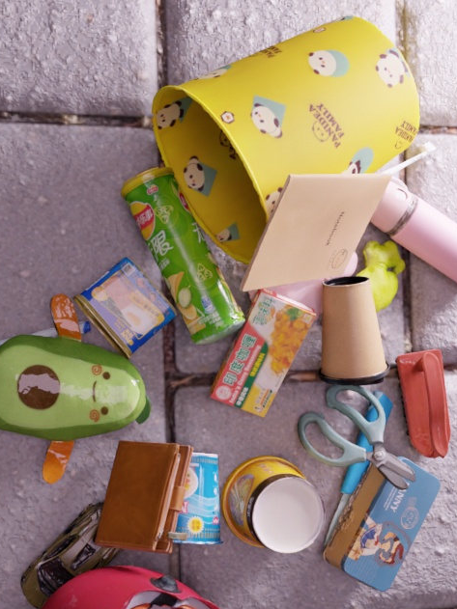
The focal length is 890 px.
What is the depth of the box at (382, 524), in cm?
117.2
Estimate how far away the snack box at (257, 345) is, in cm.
112.4
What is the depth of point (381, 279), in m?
1.174
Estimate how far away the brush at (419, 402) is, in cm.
119.0
